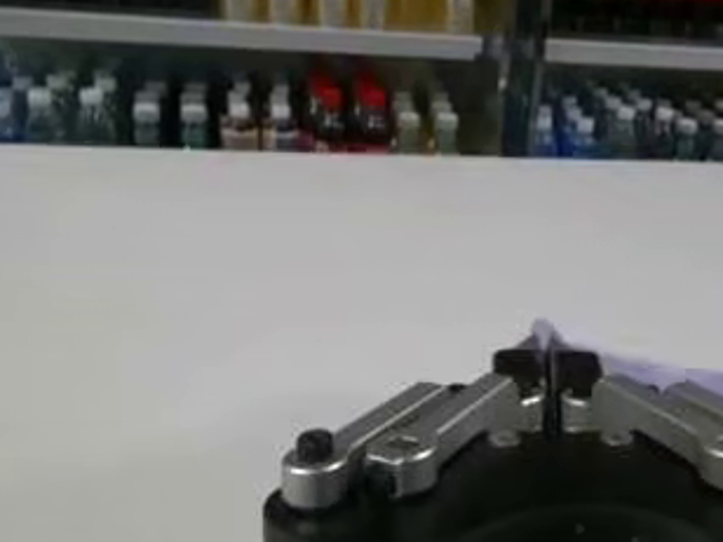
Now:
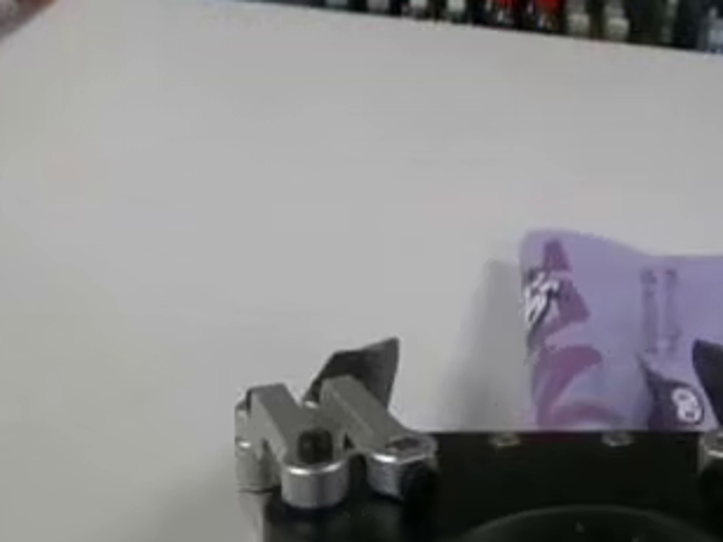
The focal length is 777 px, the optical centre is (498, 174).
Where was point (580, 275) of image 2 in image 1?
hidden
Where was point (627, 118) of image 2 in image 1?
[537, 243]
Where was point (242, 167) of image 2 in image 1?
[129, 369]
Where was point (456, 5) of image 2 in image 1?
[280, 112]
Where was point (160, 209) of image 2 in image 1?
[35, 449]
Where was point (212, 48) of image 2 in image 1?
[50, 211]
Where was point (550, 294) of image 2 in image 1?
hidden
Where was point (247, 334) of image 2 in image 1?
out of view
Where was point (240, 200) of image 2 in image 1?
[138, 416]
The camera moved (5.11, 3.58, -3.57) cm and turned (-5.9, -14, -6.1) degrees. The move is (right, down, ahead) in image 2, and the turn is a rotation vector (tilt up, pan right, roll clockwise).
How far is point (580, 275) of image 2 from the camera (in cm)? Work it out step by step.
Same point in image 1: hidden, so can't triangulate
Depth by eye ≈ 31.4 cm
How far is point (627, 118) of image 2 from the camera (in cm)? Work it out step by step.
Same point in image 1: (537, 243)
Lens distortion: small
Corrected for the turn = (537, 243) rotated by (5.9, 14, 6.1) degrees = (729, 178)
Shift in x = 729 − 627 = 102 px
Pixels from centre = 729 − 498 = 231 px
Depth = (focal length × move right − pixels from centre × move ahead) ÷ shift = (777 × 5.11 − 231 × (-3.57)) ÷ 102 = (3970.47 − (-824.67)) ÷ 102 = 4795.14 ÷ 102 = 47.0 cm
